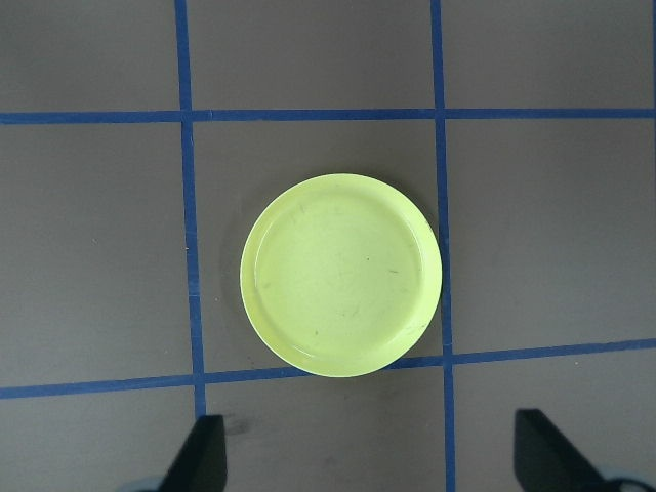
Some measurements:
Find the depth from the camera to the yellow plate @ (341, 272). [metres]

0.445 m

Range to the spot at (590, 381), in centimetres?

48.7 cm

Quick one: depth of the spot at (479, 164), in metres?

0.461 m

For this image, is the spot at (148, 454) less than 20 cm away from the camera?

no

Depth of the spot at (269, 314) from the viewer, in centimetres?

43.6 cm

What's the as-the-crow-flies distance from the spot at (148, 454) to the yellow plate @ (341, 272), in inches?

9.6 in

